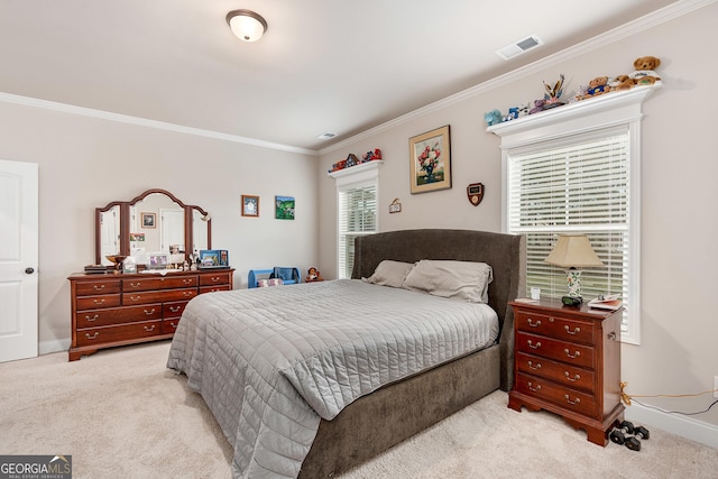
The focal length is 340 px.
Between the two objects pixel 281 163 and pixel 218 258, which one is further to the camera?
pixel 281 163

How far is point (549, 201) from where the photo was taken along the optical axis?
8.96ft

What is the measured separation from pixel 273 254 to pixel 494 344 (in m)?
3.44

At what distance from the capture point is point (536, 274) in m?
2.83

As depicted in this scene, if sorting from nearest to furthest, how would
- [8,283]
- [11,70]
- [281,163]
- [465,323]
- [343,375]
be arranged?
[343,375] → [465,323] → [11,70] → [8,283] → [281,163]

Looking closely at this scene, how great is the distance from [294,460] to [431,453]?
2.68 feet

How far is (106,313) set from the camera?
11.3 feet

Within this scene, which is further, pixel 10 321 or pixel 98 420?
pixel 10 321

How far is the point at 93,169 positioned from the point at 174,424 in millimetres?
3121

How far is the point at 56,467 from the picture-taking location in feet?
5.74

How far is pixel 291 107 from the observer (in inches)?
142

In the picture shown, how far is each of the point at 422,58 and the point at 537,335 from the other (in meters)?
2.22

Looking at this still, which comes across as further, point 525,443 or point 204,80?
point 204,80

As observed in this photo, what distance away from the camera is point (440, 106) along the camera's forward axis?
139 inches

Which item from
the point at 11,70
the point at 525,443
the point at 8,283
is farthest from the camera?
the point at 8,283

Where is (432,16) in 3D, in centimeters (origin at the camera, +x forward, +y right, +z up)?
(215, 47, 142)

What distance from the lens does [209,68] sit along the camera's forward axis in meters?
2.79

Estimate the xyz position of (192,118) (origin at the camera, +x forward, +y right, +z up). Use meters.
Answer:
(3.94, -1.95, 1.42)

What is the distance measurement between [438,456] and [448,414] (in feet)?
1.26

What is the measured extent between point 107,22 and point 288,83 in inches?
52.4

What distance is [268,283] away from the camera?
4.55 m

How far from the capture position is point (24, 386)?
270 centimetres

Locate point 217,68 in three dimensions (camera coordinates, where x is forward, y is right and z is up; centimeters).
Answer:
(279, -118, 141)
